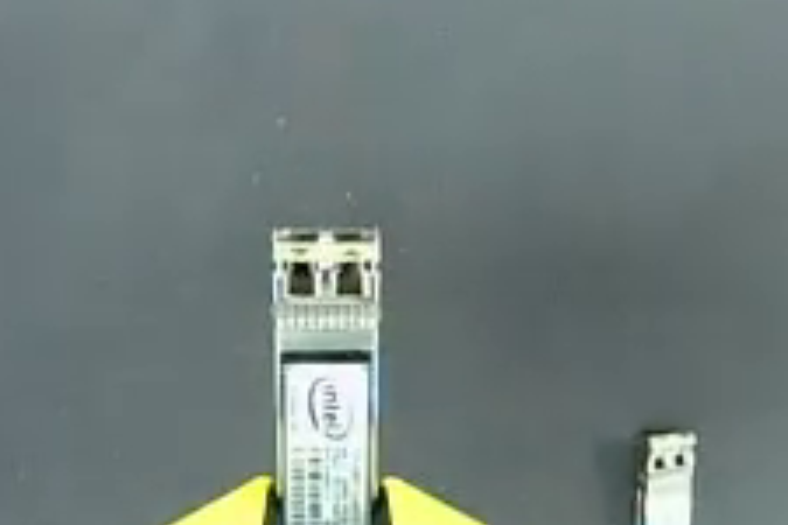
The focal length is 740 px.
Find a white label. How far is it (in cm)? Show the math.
Pixel: (327, 393)
Opposite edges: (281, 484), (372, 484)
Size in the image = 372 - 281 = 91 px
Physical size ≈ 1.4 cm
Depth = focal length · physical size / size in the image = 740 · 1.4 / 91 = 11.4 cm
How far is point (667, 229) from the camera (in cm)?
19.9
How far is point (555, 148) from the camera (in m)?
0.21
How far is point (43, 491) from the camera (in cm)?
19.5
